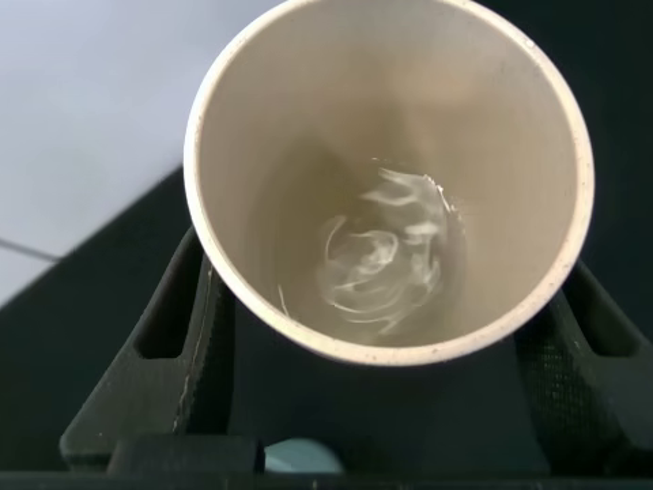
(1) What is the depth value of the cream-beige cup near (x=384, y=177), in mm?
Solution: 137 mm
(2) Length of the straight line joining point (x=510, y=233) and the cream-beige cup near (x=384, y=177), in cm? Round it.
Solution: 5 cm
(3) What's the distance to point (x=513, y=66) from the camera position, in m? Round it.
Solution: 0.09 m
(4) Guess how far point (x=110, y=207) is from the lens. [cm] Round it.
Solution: 40 cm
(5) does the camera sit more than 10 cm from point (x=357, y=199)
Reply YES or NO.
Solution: YES
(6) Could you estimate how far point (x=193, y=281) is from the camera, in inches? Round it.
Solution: 4 in
